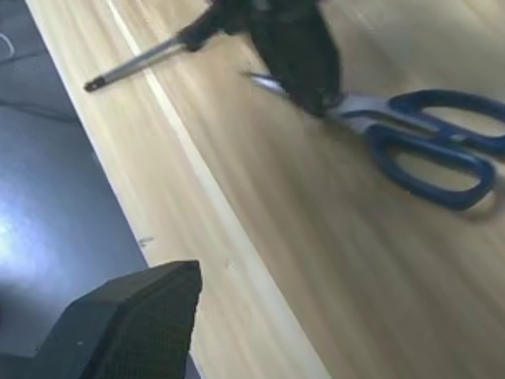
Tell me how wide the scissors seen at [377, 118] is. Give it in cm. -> 9.6 cm
